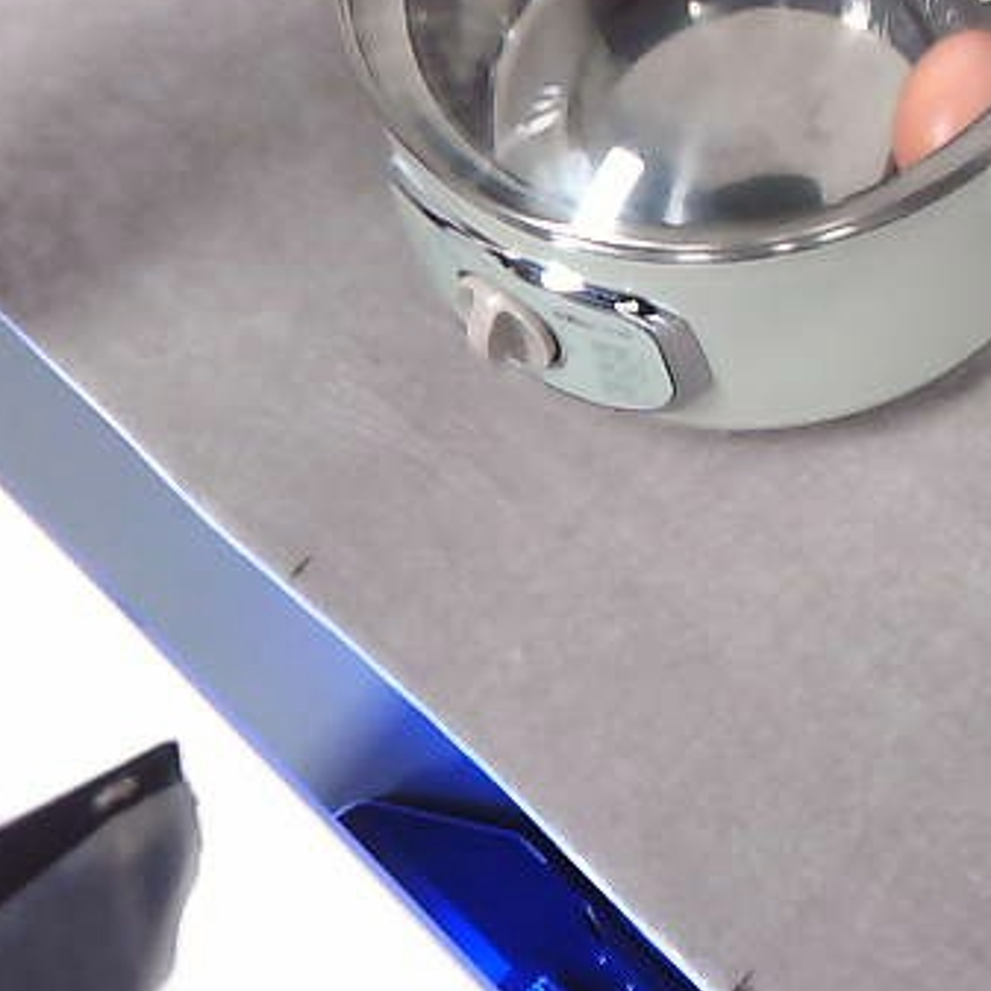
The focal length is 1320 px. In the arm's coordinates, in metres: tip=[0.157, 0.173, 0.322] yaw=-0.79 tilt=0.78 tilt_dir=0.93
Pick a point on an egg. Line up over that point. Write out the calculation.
Egg: pixel (966, 69)
Where the gripper would land: (748, 982)
Error right in the picture ≈ 0.079 m
Error up in the picture ≈ 0.261 m
Picture right, in the arm's axes = (cos(yaw), sin(yaw)) = (cos(-0.79), sin(-0.79)) = (0.704, -0.710)
Picture up, in the arm's axes = (-sin(yaw), cos(yaw)) = (0.710, 0.704)
Move = error right × picture right + error up × picture up = 0.079 × (0.704, -0.710) + 0.261 × (0.710, 0.704) = (0.241, 0.128) m
New position = tip + move = (0.157, 0.173) + (0.241, 0.128) = (0.398, 0.301) m
Distance to move = √(0.241² + 0.128²) = 0.273 m
Lined up before the move (within 0.02 m)? 0.273 ≥ 0.02, so no
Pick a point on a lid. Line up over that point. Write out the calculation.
Lid: pixel (660, 36)
Where the gripper would land: (748, 982)
Error right in the picture ≈ -0.024 m
Error up in the picture ≈ 0.346 m
Picture right, in the arm's axes = (cos(yaw), sin(yaw)) = (cos(-0.79), sin(-0.79)) = (0.704, -0.710)
Picture up, in the arm's axes = (-sin(yaw), cos(yaw)) = (0.710, 0.704)
Move = error right × picture right + error up × picture up = -0.024 × (0.704, -0.710) + 0.346 × (0.710, 0.704) = (0.229, 0.261) m
New position = tip + move = (0.157, 0.173) + (0.229, 0.261) = (0.386, 0.434) m
Distance to move = √(0.229² + 0.261²) = 0.347 m
Lined up before the move (within 0.02 m)? 0.347 ≥ 0.02, so no
